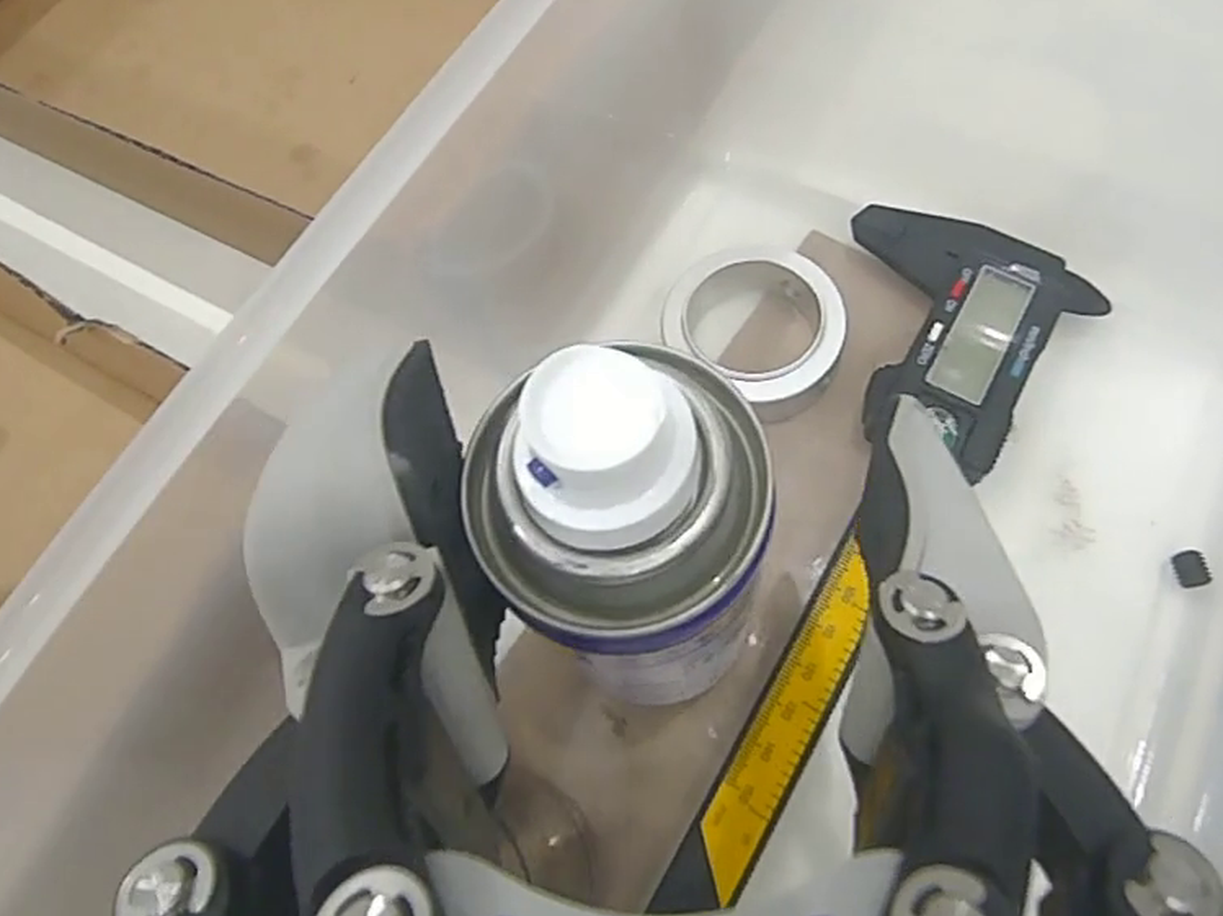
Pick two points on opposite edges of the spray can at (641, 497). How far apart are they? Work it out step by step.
Real size ≈ 4.2 cm
Edges: (532, 630), (732, 388)
Size in pixels = √((732 − 532)² + (630 − 388)²) = 314 px
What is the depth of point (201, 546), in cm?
12.7
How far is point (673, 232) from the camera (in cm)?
24.1
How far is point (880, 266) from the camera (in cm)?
22.8
